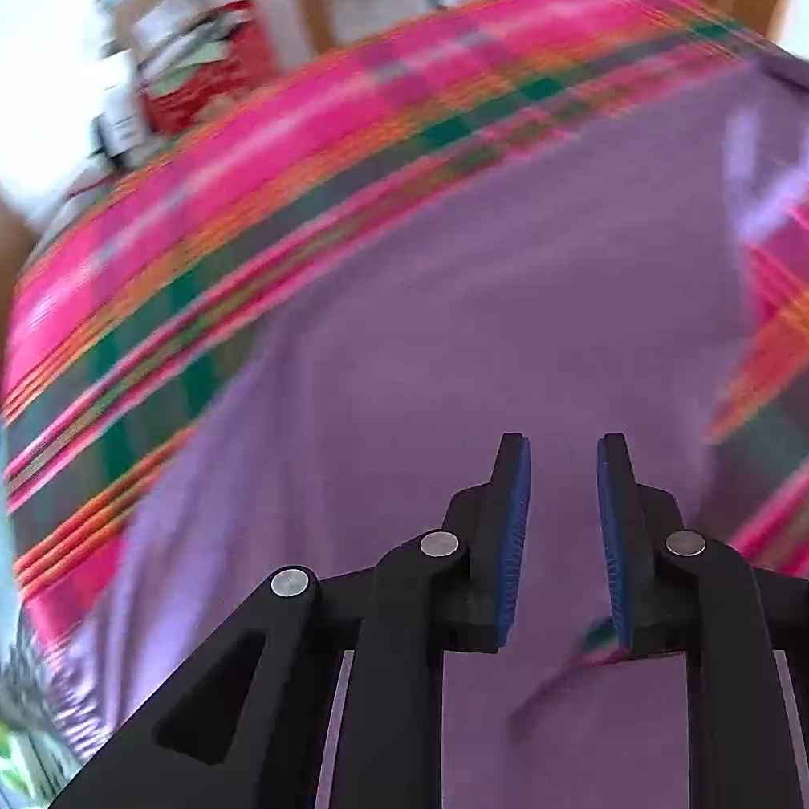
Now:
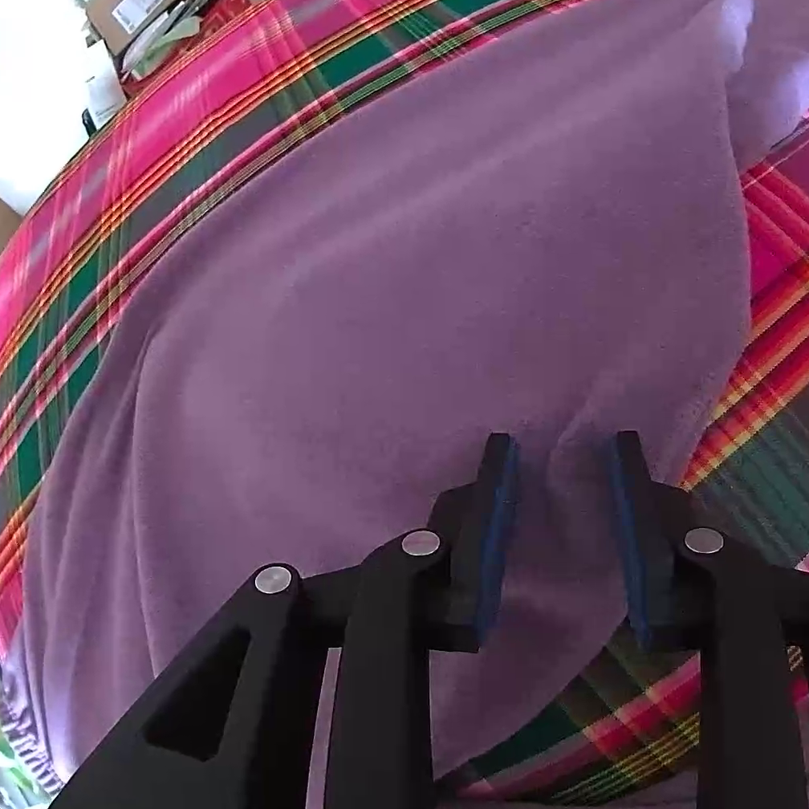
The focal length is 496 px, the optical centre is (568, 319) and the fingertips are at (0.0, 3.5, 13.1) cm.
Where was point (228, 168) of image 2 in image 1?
[344, 208]
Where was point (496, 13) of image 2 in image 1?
[557, 103]
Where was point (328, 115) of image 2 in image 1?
[436, 179]
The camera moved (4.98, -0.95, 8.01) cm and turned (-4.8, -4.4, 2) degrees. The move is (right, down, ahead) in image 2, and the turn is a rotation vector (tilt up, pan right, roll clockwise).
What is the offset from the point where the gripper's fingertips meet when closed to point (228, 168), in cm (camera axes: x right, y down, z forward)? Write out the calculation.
In image 1: (344, 208)
Lens distortion: too large to triangulate
Depth ≈ 19.3 cm
Right of the camera ≈ -16.7 cm
Down from the camera ≈ -7.4 cm
Offset = (right, down, depth) − fingertips = (-16.7, -7.4, 19.3) − (0.0, 3.5, 13.1) = (-16.7, -10.9, 6.2) cm
Between the fingers? no
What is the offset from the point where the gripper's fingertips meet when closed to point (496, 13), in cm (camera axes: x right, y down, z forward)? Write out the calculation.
In image 1: (557, 103)
Lens distortion: too large to triangulate
Depth ≈ 22.1 cm
Right of the camera ≈ -3.8 cm
Down from the camera ≈ -16.0 cm
Offset = (right, down, depth) − fingertips = (-3.8, -16.0, 22.1) − (0.0, 3.5, 13.1) = (-3.8, -19.5, 9.0) cm
Between the fingers? no
